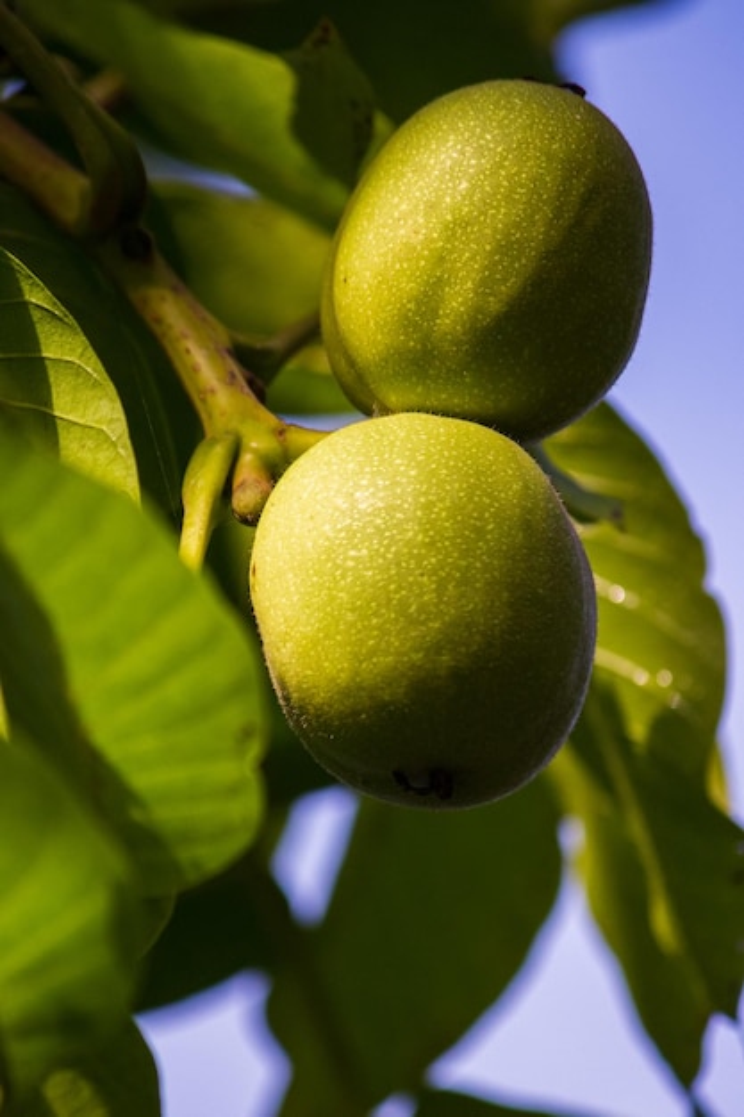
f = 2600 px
Q1. Which is the closer of the two, the lower green walnut at 425,609 or the blurred background leaf at 413,944?
A1. the lower green walnut

Q2. Which is further off, pixel 154,816 or the green leaf at 653,748?
A2. the green leaf at 653,748

Q3. For this image, determine the depth of pixel 97,932. Use cm. A rough figure will do.
A3. 25 cm

